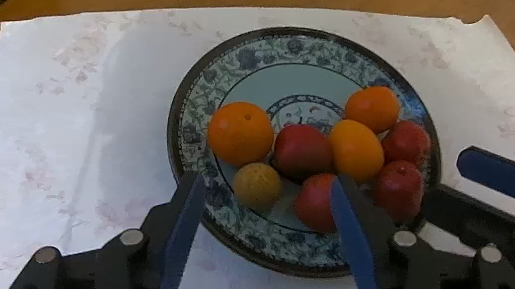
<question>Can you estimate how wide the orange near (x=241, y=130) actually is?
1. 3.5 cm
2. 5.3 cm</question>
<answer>1. 3.5 cm</answer>
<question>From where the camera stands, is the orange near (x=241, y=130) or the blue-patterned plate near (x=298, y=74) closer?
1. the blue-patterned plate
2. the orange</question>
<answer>2. the orange</answer>
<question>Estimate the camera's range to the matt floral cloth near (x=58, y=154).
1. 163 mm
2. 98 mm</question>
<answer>1. 163 mm</answer>
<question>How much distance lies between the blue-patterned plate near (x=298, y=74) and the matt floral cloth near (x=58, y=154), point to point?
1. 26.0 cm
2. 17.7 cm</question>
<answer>2. 17.7 cm</answer>
